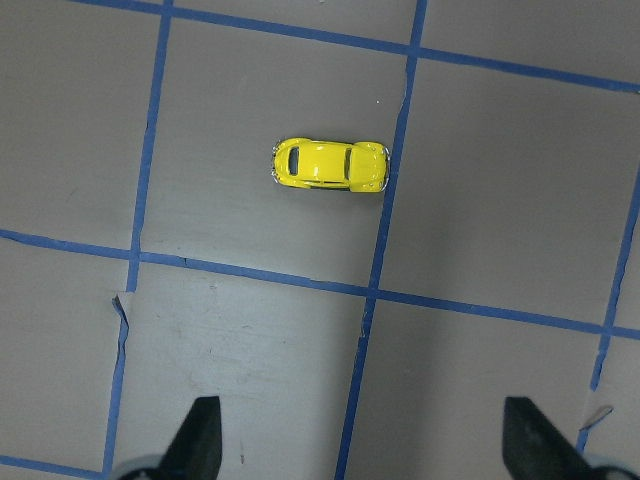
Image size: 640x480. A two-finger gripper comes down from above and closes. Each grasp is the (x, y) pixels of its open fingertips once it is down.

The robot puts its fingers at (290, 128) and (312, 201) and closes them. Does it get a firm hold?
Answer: Yes

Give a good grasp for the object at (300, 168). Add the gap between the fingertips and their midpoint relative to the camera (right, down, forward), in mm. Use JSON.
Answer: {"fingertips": [[329, 201], [333, 134]], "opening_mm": 64, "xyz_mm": [8, -72, 449]}

